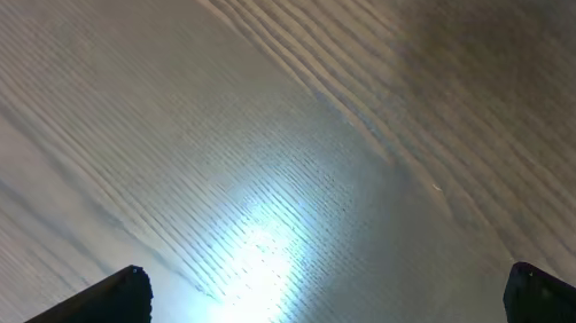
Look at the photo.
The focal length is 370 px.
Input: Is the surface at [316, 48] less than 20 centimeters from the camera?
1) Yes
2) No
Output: 2) No
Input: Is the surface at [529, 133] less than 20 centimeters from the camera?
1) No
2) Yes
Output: 1) No
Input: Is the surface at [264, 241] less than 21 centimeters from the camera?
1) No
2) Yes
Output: 1) No
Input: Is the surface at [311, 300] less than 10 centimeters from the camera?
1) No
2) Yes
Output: 1) No
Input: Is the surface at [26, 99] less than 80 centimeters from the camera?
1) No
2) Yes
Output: 2) Yes
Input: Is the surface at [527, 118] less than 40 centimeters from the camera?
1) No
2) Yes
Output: 2) Yes
